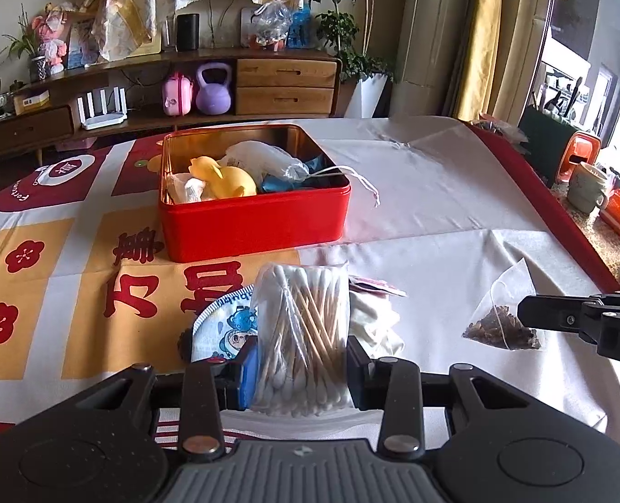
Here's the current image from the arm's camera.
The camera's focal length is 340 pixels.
closer to viewer pixel [437, 117] vs pixel [75, 318]:
Pixel [75, 318].
Distance (pixel [75, 318], pixel [359, 186]):
36.8 centimetres.
pixel [407, 349] distance from pixel [341, 127]:
48.6 centimetres.
pixel [491, 25] observed depth:
125.0 centimetres.
greater camera distance (pixel [407, 349], pixel [205, 33]):
Pixel [205, 33].
Euclidean pixel [437, 117]–pixel [491, 25]:
124.4 centimetres.
depth to pixel [341, 127]:
62.4 centimetres.
pixel [359, 186] depth (from camera):
45.0 centimetres.
